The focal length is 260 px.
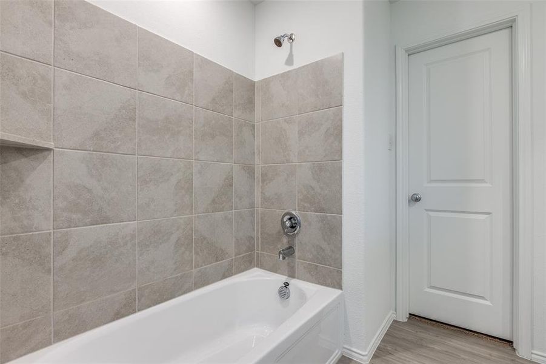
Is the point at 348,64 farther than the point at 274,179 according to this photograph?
No

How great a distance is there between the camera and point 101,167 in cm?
117

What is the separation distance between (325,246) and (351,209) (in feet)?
0.96

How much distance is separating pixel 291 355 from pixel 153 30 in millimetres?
1706

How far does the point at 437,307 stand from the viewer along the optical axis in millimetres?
1894

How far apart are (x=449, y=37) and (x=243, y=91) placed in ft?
4.83

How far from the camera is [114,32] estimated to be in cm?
120

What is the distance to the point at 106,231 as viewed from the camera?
1.18m

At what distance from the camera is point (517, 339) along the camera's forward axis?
155cm

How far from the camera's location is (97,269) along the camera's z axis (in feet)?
3.77

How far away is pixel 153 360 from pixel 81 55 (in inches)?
56.2

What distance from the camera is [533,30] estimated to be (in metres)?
1.52

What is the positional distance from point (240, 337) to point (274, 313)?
0.25 meters

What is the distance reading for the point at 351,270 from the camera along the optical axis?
154 cm

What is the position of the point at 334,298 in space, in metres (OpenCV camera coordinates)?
(0.35, 0.66, 1.48)

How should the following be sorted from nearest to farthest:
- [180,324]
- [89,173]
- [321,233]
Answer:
[89,173] < [180,324] < [321,233]

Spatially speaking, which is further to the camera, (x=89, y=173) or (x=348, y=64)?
(x=348, y=64)

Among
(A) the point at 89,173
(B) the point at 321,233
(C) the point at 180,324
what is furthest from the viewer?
(B) the point at 321,233

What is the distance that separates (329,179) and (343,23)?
939 mm

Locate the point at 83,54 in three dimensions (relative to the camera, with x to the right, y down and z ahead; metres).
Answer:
(-0.81, -0.54, 1.11)

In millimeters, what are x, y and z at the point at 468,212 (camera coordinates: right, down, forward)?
(1334, 205, 1783)

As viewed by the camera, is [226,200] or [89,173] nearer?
[89,173]

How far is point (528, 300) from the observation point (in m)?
1.51
